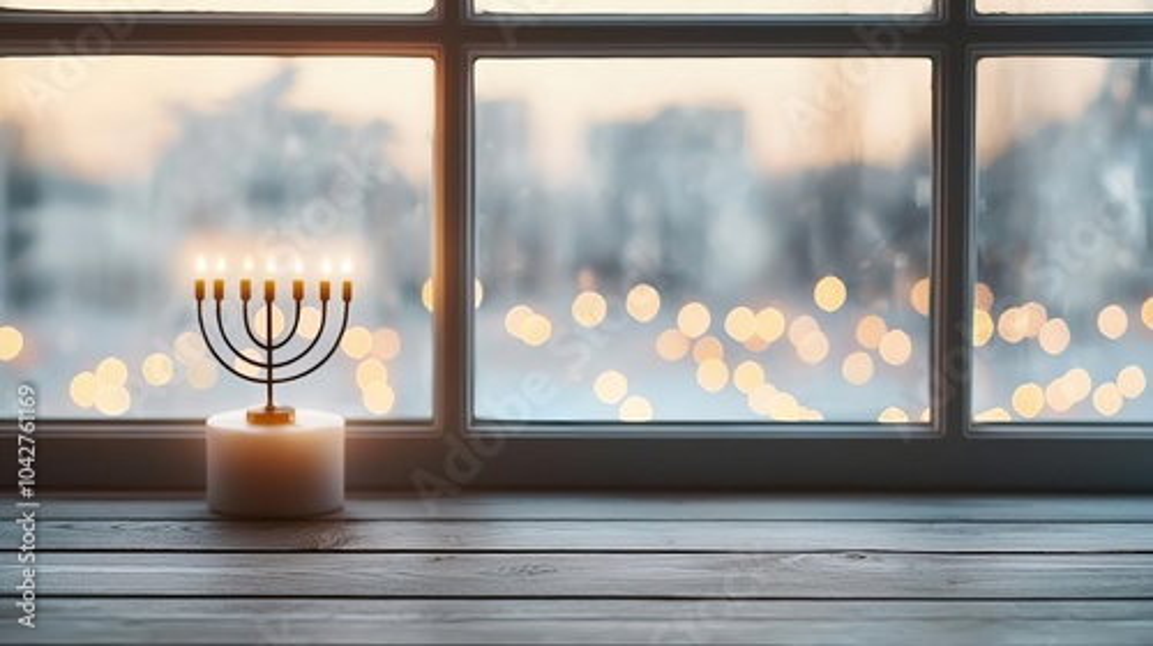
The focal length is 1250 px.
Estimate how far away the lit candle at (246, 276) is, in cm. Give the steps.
Edges: (247, 256), (244, 302)
True span ≈ 7.9 cm
Span in pixels = sqrt((247 - 244)^2 + (302 - 256)^2) = 46 px
Distance from the camera = focal length * true span / span in pixels = 1250 * 7.9 / 46 = 214.7 cm
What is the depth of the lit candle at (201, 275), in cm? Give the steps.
Edges: (200, 255), (199, 301)
True span ≈ 7.9 cm
Span in pixels = sqrt((200 - 199)^2 + (301 - 255)^2) = 46 px
Distance from the camera = focal length * true span / span in pixels = 1250 * 7.9 / 46 = 214.7 cm
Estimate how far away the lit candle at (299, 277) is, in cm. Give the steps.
Edges: (298, 258), (298, 301)
True span ≈ 7.4 cm
Span in pixels = 301 - 258 = 43 px
Distance from the camera = focal length * true span / span in pixels = 1250 * 7.4 / 43 = 215.1 cm
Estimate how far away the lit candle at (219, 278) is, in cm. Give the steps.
Edges: (220, 256), (218, 301)
True span ≈ 7.7 cm
Span in pixels = sqrt((220 - 218)^2 + (301 - 256)^2) = 45 px
Distance from the camera = focal length * true span / span in pixels = 1250 * 7.7 / 45 = 213.9 cm
